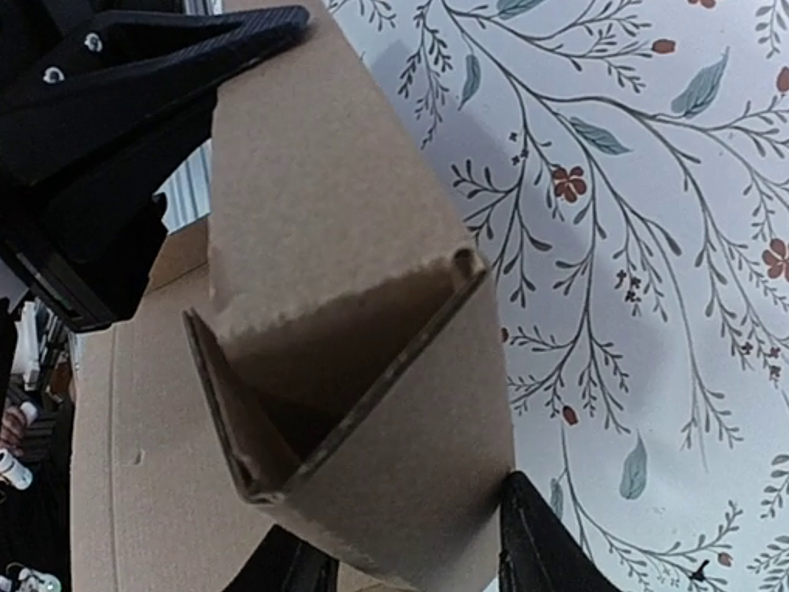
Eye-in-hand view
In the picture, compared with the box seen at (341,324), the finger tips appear lower.
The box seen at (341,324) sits 5.7 centimetres from the gripper's fingertips.
